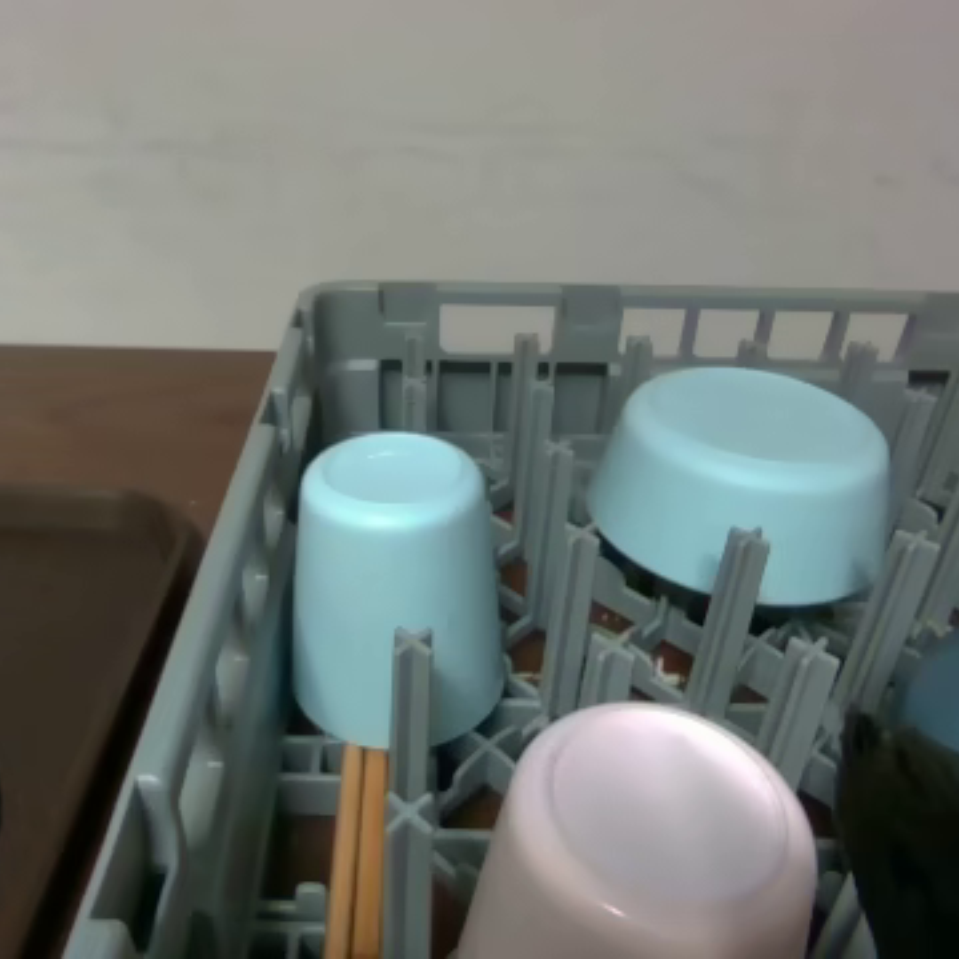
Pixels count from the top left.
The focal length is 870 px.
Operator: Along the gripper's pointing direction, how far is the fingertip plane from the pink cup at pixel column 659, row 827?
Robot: approximately 0.044 metres
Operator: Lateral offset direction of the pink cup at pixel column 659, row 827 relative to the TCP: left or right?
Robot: right
